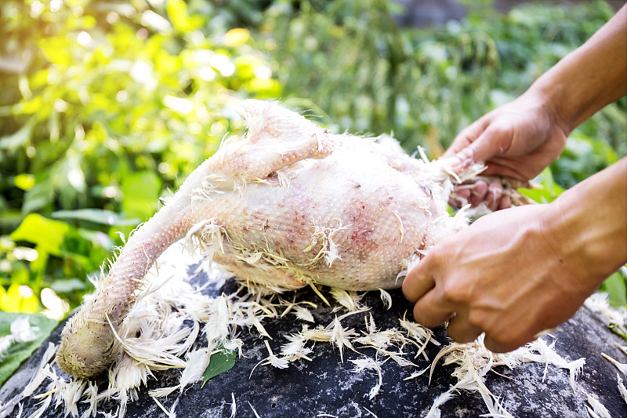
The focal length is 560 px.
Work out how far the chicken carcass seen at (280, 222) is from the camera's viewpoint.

50.1 centimetres

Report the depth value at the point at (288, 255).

51.3 centimetres

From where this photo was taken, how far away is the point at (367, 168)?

52.9 centimetres

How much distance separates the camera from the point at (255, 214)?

50.3 centimetres

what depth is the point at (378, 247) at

51.5 centimetres

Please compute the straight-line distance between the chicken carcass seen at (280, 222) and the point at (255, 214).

2.3 centimetres

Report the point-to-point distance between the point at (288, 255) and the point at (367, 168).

11.0 centimetres

